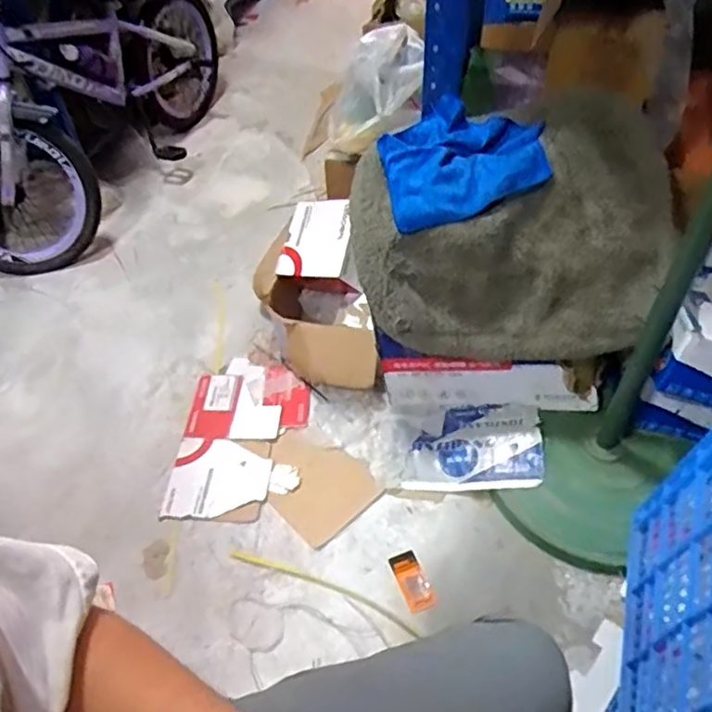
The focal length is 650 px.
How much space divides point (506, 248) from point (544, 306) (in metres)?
0.128

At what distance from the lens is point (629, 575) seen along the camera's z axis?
1100mm

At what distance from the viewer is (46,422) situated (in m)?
1.425

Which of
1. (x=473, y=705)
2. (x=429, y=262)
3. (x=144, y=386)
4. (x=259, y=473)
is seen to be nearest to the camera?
(x=473, y=705)

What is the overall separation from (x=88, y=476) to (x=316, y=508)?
0.454m

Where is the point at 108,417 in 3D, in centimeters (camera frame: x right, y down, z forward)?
(-55.1, 13.7, 142.8)

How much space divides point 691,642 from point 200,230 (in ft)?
4.821

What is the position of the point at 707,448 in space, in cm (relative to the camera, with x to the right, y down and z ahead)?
(49.3, 12.9, 92.0)

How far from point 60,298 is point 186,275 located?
29.0cm

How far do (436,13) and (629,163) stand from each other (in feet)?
1.352

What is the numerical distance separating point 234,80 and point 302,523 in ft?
4.892

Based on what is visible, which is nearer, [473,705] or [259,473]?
[473,705]

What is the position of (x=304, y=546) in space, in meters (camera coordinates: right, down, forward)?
(-0.095, 0.349, 1.191)

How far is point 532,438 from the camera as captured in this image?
4.106 ft

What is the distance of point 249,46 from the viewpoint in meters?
2.059

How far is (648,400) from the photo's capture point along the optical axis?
3.824 feet

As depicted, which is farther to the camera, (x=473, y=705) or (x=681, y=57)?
(x=681, y=57)

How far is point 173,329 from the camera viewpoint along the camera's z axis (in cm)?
160.7

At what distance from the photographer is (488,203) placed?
1067mm

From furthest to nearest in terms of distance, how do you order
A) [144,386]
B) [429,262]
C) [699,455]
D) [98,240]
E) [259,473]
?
[98,240] → [144,386] → [259,473] → [429,262] → [699,455]

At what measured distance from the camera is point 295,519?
1.230m

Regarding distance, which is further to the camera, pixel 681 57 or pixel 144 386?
pixel 144 386

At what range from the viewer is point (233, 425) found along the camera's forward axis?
133.3 cm
